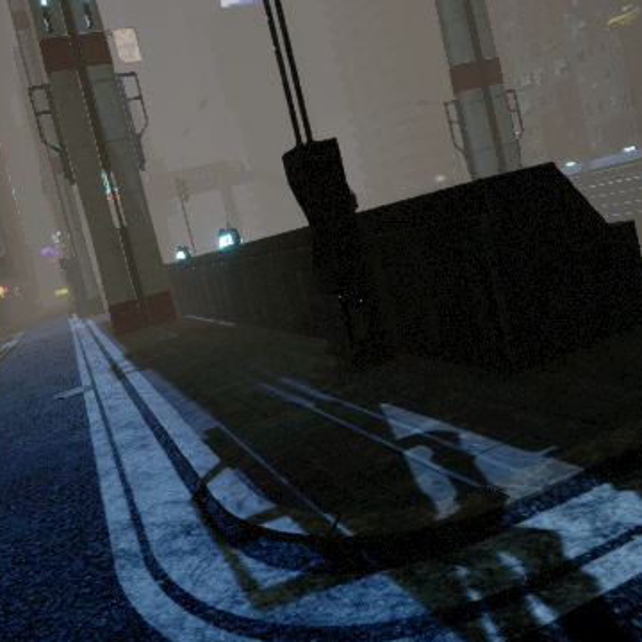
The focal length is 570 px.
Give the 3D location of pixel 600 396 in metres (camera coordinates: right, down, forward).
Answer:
(2.24, 0.61, 5.17)

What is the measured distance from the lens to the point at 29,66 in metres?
31.7

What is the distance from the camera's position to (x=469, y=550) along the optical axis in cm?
340

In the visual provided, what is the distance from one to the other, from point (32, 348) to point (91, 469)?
18218 mm

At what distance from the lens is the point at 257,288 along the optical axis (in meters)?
12.5

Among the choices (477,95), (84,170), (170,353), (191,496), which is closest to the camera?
(191,496)

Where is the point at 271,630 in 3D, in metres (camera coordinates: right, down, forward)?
(-0.28, 1.55, 2.97)

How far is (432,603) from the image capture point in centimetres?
298

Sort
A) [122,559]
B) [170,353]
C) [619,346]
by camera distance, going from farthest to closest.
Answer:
1. [170,353]
2. [619,346]
3. [122,559]

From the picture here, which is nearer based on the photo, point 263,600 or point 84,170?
point 263,600

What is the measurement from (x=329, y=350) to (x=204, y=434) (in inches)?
93.0

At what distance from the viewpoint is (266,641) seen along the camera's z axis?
2899 mm

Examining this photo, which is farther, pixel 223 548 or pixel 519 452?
pixel 519 452

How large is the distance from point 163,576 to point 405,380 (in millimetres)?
3788

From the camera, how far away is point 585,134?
73.5m

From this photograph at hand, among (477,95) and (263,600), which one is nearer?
(263,600)

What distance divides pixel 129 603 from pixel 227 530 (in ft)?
2.91

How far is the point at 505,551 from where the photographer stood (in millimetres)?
3298

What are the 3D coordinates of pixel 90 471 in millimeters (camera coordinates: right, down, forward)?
(-2468, 1587, 5832)

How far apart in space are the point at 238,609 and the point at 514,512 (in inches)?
68.1

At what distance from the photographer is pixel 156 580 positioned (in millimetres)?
3591

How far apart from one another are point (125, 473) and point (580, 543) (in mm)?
4025

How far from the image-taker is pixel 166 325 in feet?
60.9
